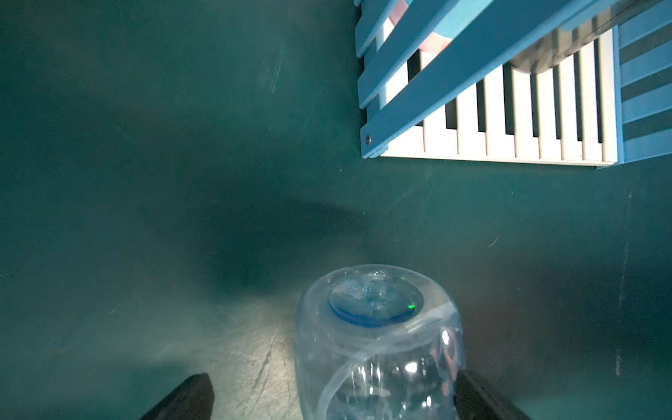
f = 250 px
| point (343,259) camera depth | 18.2 cm. |
| estimated depth of point (580,90) | 25.5 cm. |
| point (224,1) z-depth | 17.1 cm. |
| point (444,292) depth from viewpoint | 20.5 cm. |
| spatial distance point (224,1) to point (436,148) | 16.8 cm. |
| real distance point (595,326) to point (580,90) | 22.9 cm. |
| distance camera to point (155,28) | 15.7 cm. |
| spatial distance point (444,292) to point (155,28) | 25.9 cm. |
